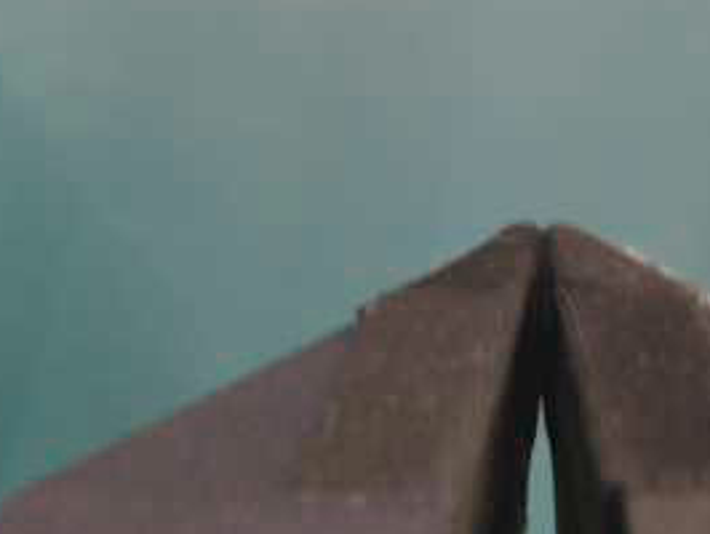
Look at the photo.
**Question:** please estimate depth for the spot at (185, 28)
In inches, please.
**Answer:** It's about 11.6 in away.

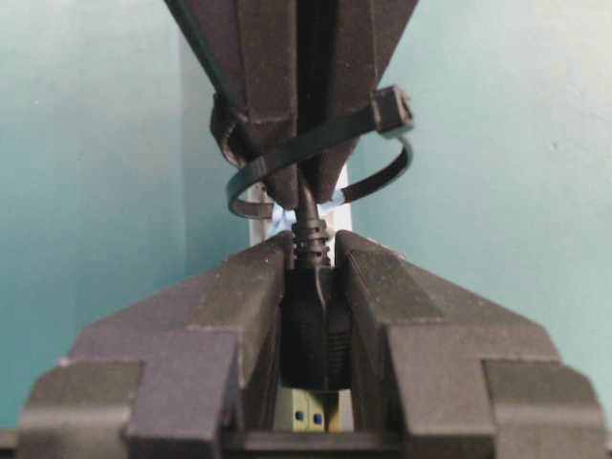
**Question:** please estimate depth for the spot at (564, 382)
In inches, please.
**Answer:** It's about 2.7 in away.

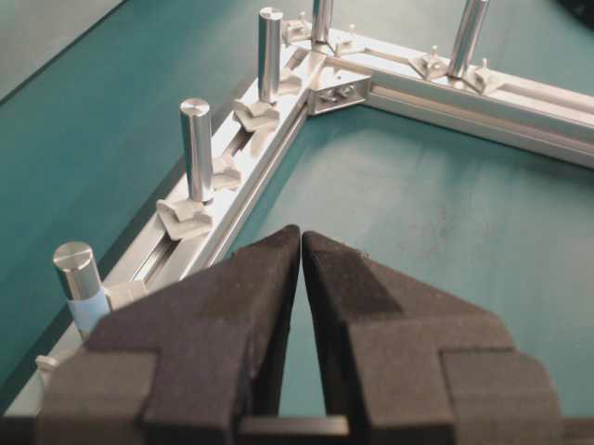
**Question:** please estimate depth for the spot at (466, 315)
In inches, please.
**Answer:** It's about 3.3 in away.

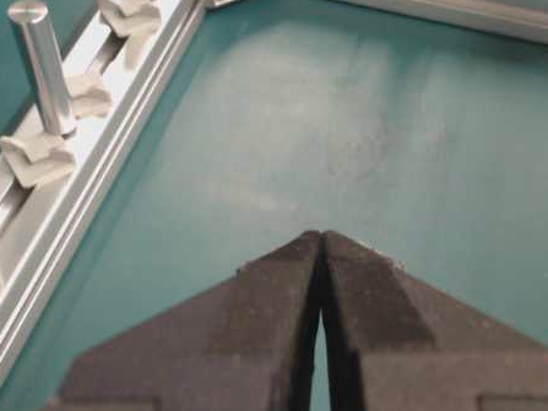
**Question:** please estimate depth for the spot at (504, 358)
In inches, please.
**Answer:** It's about 3.2 in away.

